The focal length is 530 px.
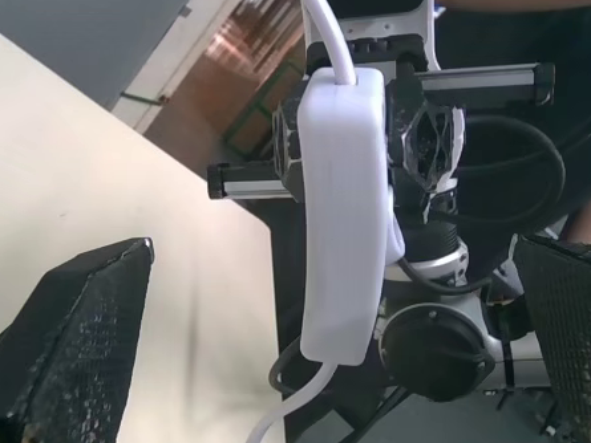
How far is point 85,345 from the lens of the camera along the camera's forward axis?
0.070 meters

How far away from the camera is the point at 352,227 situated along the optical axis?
0.280 feet

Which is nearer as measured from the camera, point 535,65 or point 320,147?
point 320,147

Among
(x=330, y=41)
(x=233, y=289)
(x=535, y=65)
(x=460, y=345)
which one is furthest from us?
(x=233, y=289)

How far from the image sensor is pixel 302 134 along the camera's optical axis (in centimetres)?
8.0

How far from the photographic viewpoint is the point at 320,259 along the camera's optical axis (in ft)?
0.291

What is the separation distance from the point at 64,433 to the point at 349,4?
0.495ft

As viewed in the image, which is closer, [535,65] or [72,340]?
[72,340]

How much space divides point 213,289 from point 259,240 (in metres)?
0.157

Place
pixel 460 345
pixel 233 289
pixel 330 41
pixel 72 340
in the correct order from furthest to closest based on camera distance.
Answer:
1. pixel 233 289
2. pixel 460 345
3. pixel 330 41
4. pixel 72 340

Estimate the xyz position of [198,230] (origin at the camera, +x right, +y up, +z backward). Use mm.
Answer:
(-92, -8, -499)

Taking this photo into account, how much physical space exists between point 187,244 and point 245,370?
0.136 meters

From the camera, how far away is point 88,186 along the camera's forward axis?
1.394 feet

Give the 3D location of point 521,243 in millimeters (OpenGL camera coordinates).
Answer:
(43, -4, -101)

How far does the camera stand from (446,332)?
0.300 meters

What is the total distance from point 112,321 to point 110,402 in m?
0.012

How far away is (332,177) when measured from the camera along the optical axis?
81 mm

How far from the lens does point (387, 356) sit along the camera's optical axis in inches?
12.38

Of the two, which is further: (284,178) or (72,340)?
(284,178)

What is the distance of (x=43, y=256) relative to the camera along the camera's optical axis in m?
0.322

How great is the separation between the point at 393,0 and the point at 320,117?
4.09 inches

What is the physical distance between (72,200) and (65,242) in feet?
0.177

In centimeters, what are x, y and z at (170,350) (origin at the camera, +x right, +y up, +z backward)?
(-7.9, -8.2, -33.5)
